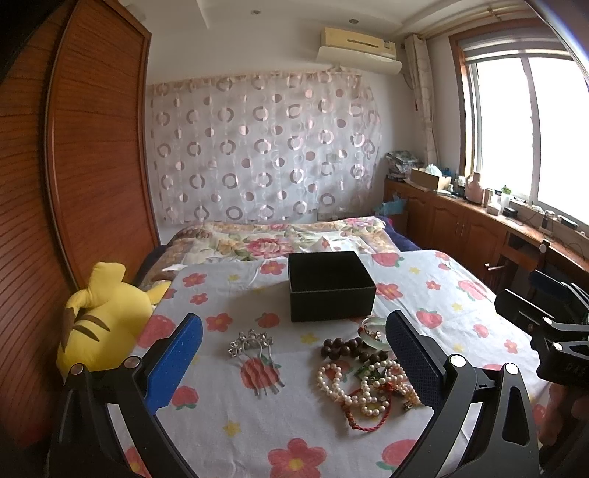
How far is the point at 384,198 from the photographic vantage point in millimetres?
2277

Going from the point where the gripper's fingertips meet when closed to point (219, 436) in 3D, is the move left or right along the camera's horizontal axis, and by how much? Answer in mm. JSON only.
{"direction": "left", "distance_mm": 75}

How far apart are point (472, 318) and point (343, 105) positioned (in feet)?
7.137

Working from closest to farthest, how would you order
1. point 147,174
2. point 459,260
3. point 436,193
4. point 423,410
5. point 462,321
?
point 423,410
point 462,321
point 147,174
point 459,260
point 436,193

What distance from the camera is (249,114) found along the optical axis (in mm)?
1773

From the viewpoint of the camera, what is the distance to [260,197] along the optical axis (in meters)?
2.120

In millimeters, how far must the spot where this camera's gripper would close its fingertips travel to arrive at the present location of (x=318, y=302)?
191

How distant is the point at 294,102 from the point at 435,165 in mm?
1495

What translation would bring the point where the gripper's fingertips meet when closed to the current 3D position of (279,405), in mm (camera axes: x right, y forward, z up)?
(-16, 75, -135)

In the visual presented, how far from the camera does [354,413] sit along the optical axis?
0.192 meters

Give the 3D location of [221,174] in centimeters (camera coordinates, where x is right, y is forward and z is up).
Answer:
(-68.4, 196.3, 71.1)

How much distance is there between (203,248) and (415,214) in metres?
1.721

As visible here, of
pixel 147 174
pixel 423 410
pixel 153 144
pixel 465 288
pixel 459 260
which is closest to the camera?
pixel 423 410

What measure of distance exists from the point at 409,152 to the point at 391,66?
3.239ft

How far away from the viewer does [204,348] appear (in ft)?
0.912

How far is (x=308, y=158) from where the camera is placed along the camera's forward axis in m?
2.032

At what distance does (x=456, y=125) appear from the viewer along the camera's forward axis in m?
1.441

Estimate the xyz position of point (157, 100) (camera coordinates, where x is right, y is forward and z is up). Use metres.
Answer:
(-1.311, 1.519, 1.437)

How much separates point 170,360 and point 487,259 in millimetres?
1607

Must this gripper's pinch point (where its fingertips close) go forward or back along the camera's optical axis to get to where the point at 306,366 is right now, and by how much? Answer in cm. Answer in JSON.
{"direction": "forward", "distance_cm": 12.6}

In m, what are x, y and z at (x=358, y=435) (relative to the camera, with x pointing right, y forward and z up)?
(0.065, 0.165, -0.188)

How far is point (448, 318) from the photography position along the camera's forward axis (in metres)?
0.308

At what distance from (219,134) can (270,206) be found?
861 mm

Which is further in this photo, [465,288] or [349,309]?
[465,288]

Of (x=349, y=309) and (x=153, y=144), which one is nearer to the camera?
(x=349, y=309)

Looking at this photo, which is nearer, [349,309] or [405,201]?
[349,309]

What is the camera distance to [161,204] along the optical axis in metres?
1.954
